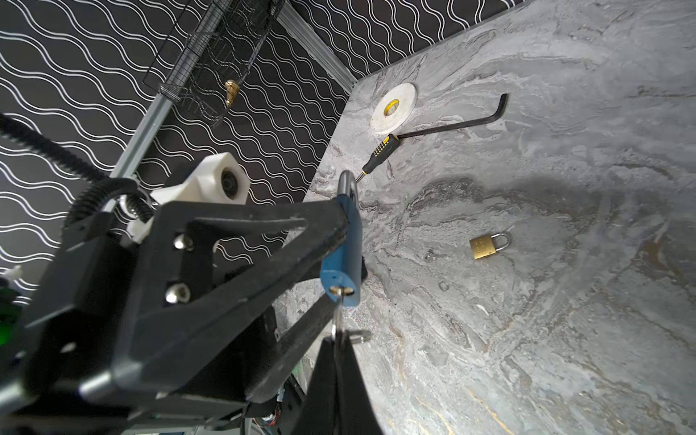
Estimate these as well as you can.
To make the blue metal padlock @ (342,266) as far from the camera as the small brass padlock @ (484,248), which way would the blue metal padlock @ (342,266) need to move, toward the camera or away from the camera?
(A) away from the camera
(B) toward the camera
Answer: A
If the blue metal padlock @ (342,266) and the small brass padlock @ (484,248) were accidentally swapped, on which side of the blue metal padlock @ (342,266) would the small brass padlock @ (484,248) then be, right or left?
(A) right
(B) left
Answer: B
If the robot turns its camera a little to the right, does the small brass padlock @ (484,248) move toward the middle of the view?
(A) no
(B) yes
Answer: B
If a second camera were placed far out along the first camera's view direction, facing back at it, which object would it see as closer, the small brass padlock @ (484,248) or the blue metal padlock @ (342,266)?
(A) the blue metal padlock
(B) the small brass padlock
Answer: B
